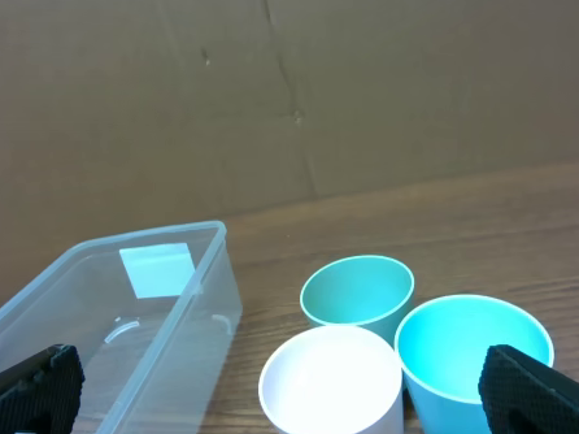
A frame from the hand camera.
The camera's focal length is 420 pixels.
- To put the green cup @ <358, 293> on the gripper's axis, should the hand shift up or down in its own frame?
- down
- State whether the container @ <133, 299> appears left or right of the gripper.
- left
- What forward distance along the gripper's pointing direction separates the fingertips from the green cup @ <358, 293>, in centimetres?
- about 20.1 cm
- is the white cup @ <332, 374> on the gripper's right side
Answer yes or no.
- yes
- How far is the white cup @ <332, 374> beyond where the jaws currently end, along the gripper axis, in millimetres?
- about 106 mm
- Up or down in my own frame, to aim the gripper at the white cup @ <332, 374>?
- down
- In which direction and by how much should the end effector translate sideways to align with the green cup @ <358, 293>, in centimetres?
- right: 6.4 cm
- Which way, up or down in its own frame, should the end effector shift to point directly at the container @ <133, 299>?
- down
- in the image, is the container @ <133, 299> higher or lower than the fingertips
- higher
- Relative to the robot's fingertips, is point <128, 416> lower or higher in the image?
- lower
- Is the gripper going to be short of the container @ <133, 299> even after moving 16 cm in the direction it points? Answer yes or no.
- yes
